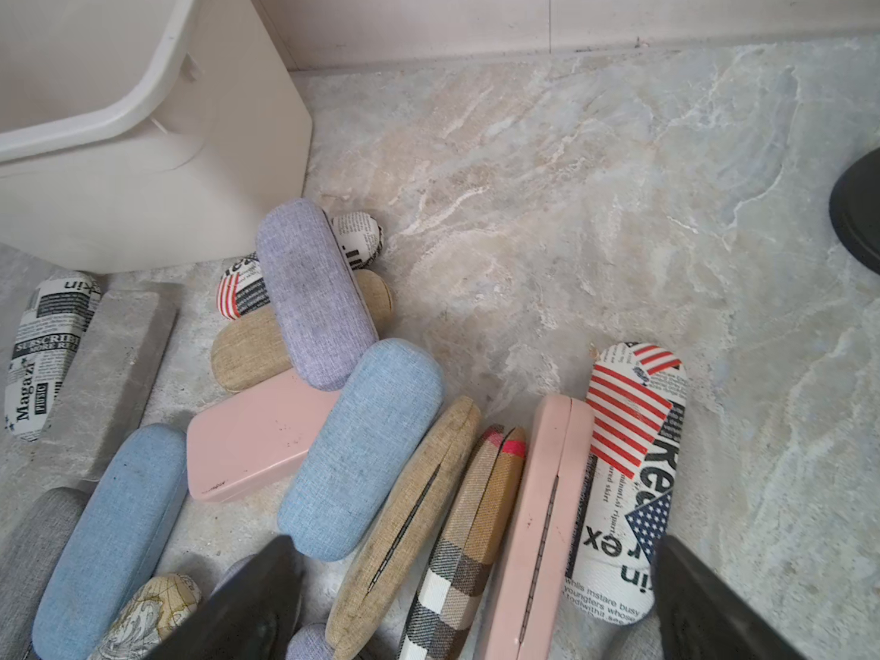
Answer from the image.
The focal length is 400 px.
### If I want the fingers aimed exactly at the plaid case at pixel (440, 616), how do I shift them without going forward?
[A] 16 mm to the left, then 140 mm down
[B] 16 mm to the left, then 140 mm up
[A] 16 mm to the left, then 140 mm down

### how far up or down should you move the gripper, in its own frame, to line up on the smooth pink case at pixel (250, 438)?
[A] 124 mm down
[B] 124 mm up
[A] 124 mm down

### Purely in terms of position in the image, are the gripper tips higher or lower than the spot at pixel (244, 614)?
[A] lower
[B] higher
[B] higher

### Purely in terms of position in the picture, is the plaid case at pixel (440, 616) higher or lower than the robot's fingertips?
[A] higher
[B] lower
[B] lower

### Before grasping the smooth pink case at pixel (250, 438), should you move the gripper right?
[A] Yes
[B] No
[B] No

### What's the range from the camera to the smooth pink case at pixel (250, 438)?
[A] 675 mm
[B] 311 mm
[B] 311 mm

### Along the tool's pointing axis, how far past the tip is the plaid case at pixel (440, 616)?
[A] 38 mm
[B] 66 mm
[B] 66 mm

